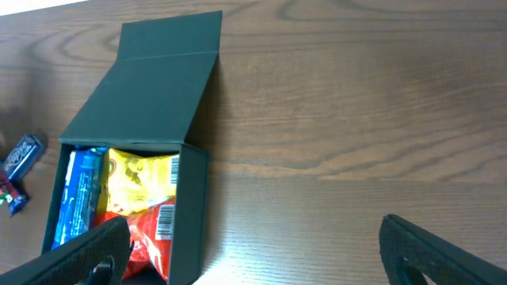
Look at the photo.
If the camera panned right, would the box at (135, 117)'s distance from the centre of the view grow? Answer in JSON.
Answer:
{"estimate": "yes"}
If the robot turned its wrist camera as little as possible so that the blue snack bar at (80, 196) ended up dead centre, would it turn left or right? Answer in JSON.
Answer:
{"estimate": "left"}
